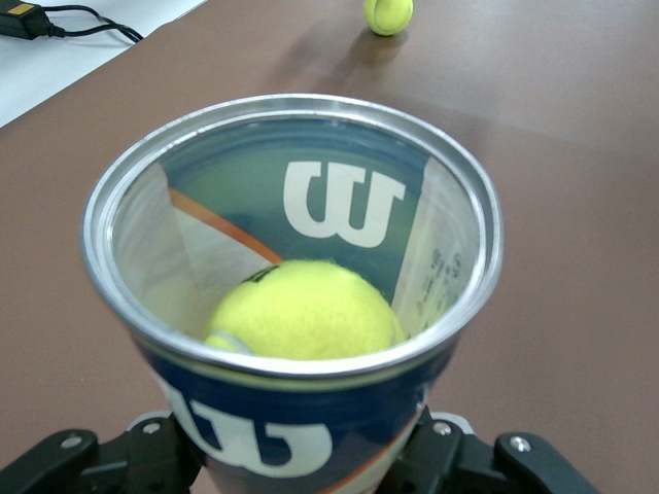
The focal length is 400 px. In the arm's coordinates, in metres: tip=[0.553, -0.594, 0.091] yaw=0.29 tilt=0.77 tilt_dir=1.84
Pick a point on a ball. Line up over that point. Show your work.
Ball: at (301, 309)
Spot straight below the gripper: (307, 402)
Gap right in the picture ≈ -0.001 m
Gap up in the picture ≈ 0.016 m
Picture right, in the arm's axes = (cos(yaw), sin(yaw)) = (cos(0.29), sin(0.29)) = (0.958, 0.286)
Picture up, in the arm's axes = (-sin(yaw), cos(yaw)) = (-0.286, 0.958)
Move = gap right × picture right + gap up × picture up = -0.001 × (0.958, 0.286) + 0.016 × (-0.286, 0.958) = (-0.006, 0.015) m
Goal = tip + move = (0.553, -0.594) + (-0.006, 0.015) = (0.547, -0.579) m
Length of the move = √((-0.006)² + 0.015²) = 0.016 m
Lined up before the move (within 0.02 m)? 0.016 < 0.02, so yes
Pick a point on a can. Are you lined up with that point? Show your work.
Can: at (248, 184)
Spot straight below the gripper: (307, 402)
Gap right in the picture ≈ -0.017 m
Gap up in the picture ≈ 0.043 m
Picture right, in the arm's axes = (cos(yaw), sin(yaw)) = (cos(0.29), sin(0.29)) = (0.958, 0.286)
Picture up, in the arm's axes = (-sin(yaw), cos(yaw)) = (-0.286, 0.958)
Move = gap right × picture right + gap up × picture up = -0.017 × (0.958, 0.286) + 0.043 × (-0.286, 0.958) = (-0.029, 0.036) m
Goal = tip + move = (0.553, -0.594) + (-0.029, 0.036) = (0.524, -0.558) m
Length of the move = √((-0.029)² + 0.036²) = 0.046 m
Lined up (within 0.02 m)? 0.046 ≥ 0.02, so no
